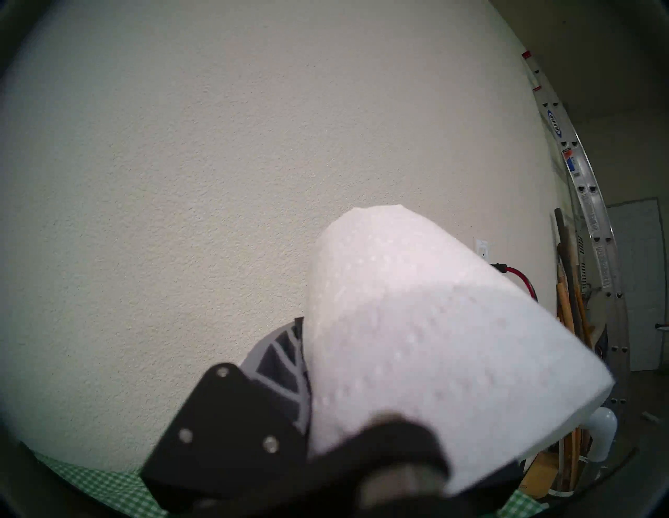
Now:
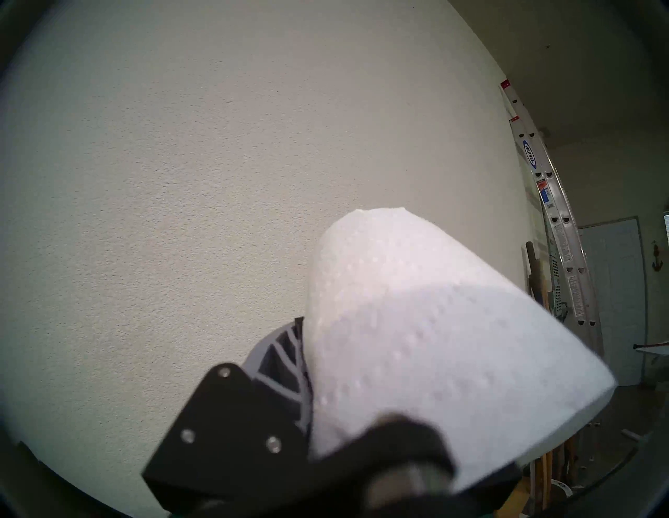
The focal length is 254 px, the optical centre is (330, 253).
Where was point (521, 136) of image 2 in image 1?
[545, 105]
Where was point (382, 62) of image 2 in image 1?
[408, 13]
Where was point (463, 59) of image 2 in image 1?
[484, 26]
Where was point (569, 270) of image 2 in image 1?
[596, 239]
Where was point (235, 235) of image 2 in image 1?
[273, 146]
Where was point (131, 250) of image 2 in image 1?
[168, 148]
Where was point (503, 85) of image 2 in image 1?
[524, 55]
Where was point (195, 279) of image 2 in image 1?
[232, 184]
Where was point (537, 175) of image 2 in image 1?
[563, 143]
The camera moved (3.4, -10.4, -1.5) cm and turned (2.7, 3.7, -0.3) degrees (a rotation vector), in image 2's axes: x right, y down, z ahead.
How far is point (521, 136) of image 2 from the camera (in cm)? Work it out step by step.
Match in image 1: (545, 105)
Lens distortion: too large to triangulate
Depth by eye ≈ 150.4 cm
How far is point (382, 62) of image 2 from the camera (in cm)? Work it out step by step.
Match in image 1: (408, 13)
Lens distortion: too large to triangulate
Depth by eye ≈ 65.0 cm
